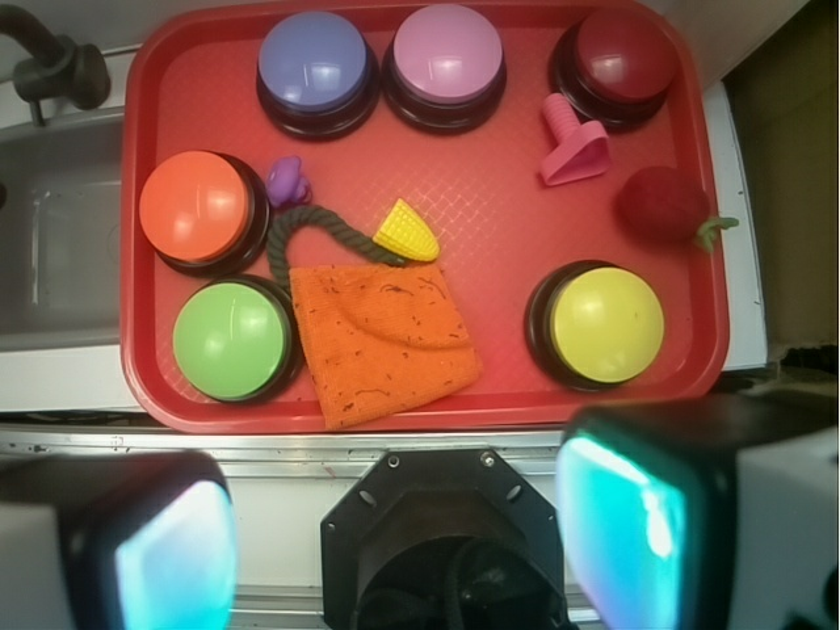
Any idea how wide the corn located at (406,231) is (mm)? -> 28 mm
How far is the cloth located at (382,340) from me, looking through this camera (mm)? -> 271 mm
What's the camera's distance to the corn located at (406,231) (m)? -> 0.272 m
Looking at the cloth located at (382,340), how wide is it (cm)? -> 10.0 cm
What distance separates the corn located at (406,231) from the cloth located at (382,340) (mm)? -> 70 mm
